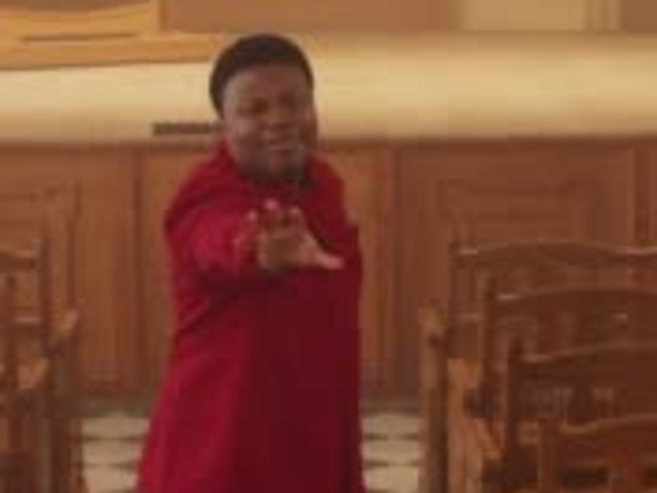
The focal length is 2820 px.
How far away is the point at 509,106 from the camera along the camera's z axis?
975 centimetres

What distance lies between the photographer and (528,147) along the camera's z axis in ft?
28.7

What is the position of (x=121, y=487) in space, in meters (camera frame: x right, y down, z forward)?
(-0.56, 0.65, 7.60)

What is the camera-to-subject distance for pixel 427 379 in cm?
710

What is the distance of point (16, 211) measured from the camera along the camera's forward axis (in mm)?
8672

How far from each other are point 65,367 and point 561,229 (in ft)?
7.77

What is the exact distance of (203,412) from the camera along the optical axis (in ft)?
14.1

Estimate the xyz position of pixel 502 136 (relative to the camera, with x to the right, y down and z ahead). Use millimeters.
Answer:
(538, -341, 8792)

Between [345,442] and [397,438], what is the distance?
390cm

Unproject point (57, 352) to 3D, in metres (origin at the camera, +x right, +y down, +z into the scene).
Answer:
(-0.64, 0.25, 6.68)

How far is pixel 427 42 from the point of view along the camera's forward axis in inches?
521

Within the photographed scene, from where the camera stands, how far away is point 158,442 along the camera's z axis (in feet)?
14.3

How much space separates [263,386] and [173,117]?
506cm

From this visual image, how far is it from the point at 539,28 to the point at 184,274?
983cm

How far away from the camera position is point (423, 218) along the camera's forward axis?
8761 mm

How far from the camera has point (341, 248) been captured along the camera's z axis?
172 inches
